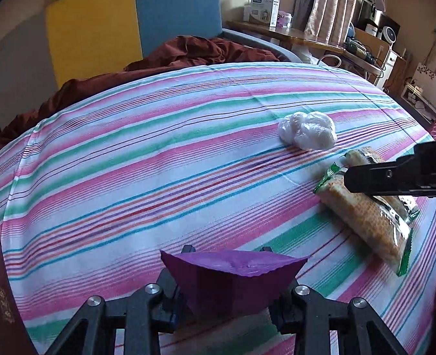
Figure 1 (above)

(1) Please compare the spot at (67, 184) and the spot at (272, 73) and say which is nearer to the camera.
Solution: the spot at (67, 184)
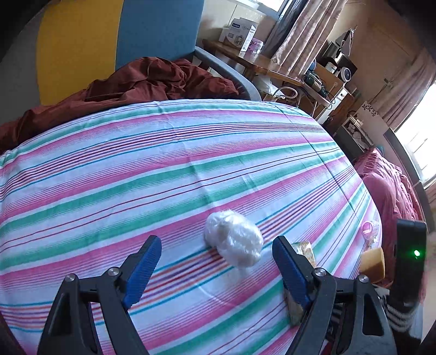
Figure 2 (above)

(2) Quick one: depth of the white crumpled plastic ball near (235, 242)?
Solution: about 0.150m
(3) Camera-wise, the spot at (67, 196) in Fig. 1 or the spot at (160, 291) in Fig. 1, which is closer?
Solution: the spot at (160, 291) in Fig. 1
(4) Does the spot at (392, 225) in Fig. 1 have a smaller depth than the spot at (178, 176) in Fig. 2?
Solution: yes
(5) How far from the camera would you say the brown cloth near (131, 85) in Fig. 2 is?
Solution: about 0.296m
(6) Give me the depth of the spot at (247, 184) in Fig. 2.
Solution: about 0.235m
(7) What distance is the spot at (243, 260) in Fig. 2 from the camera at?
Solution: about 0.146m
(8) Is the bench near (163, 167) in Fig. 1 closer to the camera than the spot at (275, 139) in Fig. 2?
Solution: yes
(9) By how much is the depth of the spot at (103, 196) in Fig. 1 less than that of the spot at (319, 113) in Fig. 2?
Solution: 1.418m
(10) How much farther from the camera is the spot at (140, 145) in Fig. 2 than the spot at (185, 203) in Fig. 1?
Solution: 0.060m
